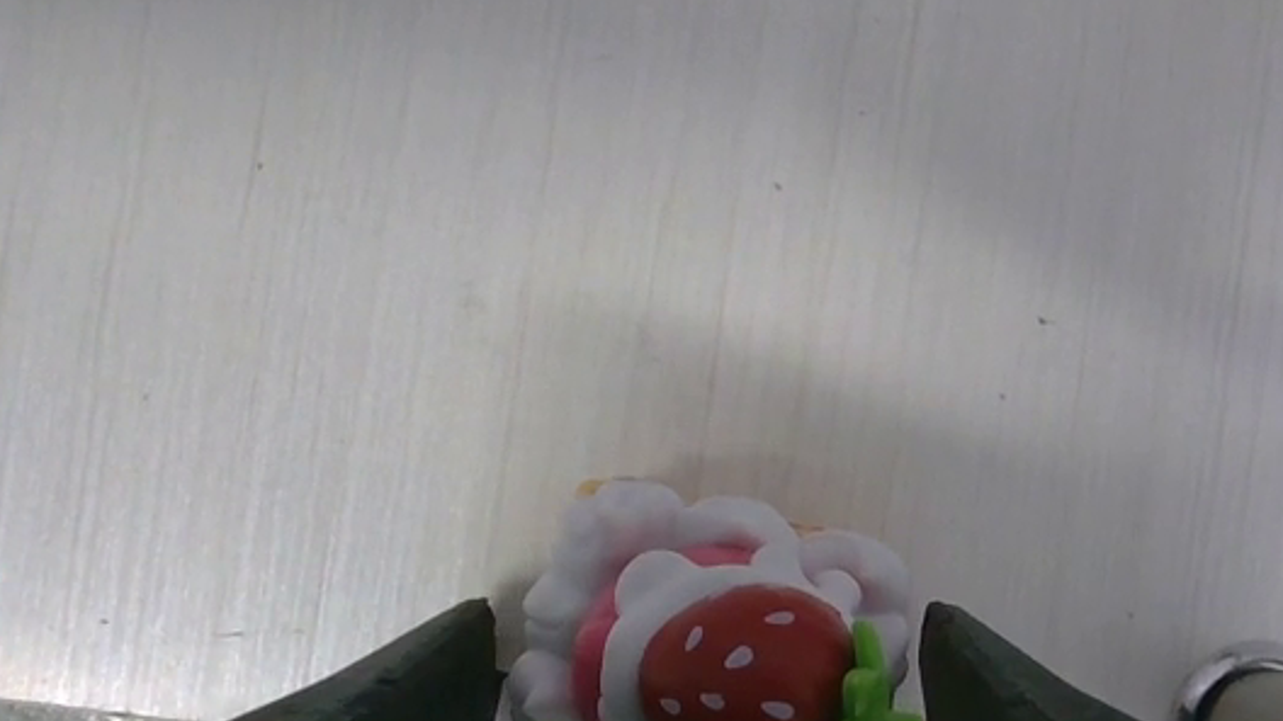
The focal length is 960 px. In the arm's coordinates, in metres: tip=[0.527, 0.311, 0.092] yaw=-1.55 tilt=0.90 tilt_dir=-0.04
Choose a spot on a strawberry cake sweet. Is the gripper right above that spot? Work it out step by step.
Strawberry cake sweet: pixel (713, 661)
Going straight down, the gripper lands at: (705, 617)
Offset right in the picture ≈ 0.000 m
Offset up in the picture ≈ 0.000 m
Picture right, in the arm's axes = (cos(yaw), sin(yaw)) = (cos(-1.55), sin(-1.55)) = (0.021, -1.000)
Picture up, in the arm's axes = (-sin(yaw), cos(yaw)) = (1.000, 0.021)
Move = offset right · picture right + offset up · picture up = 0.000 · (0.021, -1.000) + 0.000 · (1.000, 0.021) = (0.000, 0.000) m
New position = tip + move = (0.527, 0.311) + (0.000, 0.000) = (0.527, 0.311) m
Length of the move = √(0.000² + 0.000²) = 0.000 m
Lined up (within 0.02 m)? 0.000 < 0.02, so yes
